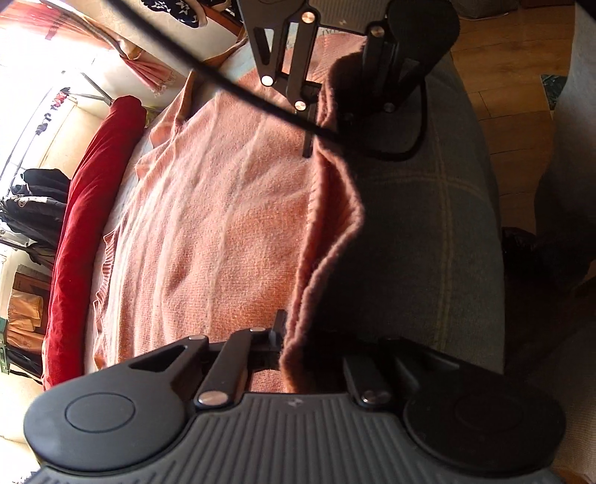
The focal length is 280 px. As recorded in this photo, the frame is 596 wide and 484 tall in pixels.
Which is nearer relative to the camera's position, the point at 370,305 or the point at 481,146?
the point at 370,305

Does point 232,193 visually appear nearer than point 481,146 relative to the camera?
No

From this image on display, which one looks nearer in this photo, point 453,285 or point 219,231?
point 453,285

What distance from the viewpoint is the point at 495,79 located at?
1.897 ft

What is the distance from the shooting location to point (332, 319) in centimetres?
14.5

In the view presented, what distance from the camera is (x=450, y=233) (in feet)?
0.44

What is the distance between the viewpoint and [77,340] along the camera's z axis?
519mm

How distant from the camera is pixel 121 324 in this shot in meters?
0.30

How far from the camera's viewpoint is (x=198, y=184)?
0.29 meters

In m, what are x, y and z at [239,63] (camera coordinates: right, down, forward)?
(-0.096, -0.328, 0.397)

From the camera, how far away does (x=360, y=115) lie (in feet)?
0.55

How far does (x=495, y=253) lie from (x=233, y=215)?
19.2 cm

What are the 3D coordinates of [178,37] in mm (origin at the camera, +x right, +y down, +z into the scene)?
(-710, -1310, 1213)

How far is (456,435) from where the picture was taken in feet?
0.14

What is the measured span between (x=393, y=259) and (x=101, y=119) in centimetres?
303.4

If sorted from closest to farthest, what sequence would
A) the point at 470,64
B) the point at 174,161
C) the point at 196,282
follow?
1. the point at 196,282
2. the point at 174,161
3. the point at 470,64

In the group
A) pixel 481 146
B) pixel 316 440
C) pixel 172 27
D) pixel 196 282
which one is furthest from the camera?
pixel 172 27

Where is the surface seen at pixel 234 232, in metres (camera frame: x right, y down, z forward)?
(-0.048, -0.014, 0.216)

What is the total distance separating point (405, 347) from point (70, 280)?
761mm

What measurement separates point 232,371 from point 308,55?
0.17 meters

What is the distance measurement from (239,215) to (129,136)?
30.57 inches

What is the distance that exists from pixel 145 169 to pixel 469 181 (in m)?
0.53

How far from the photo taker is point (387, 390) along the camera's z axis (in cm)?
6.2
